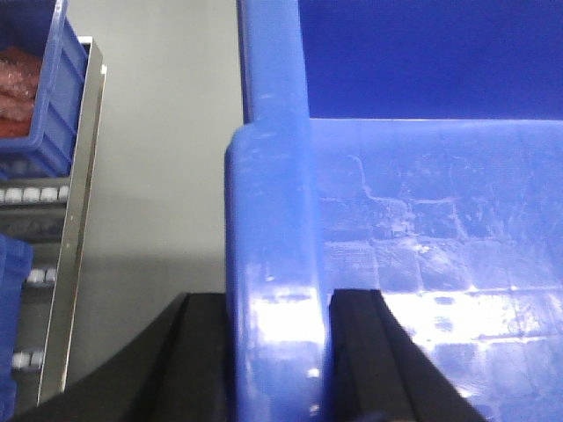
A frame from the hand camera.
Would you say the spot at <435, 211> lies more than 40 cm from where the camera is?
no

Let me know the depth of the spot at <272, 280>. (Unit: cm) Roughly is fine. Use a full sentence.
The depth of the spot at <272, 280> is 9 cm.

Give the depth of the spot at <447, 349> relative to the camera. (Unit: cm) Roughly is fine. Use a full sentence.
The depth of the spot at <447, 349> is 27 cm.

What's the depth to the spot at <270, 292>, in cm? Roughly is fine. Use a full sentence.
The estimated depth of the spot at <270, 292> from the camera is 9 cm.

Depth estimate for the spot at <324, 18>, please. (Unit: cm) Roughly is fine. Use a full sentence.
The camera sees the spot at <324, 18> at a depth of 25 cm.

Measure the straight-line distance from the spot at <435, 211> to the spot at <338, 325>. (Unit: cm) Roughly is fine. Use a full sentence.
The distance from the spot at <435, 211> to the spot at <338, 325> is 22 cm.

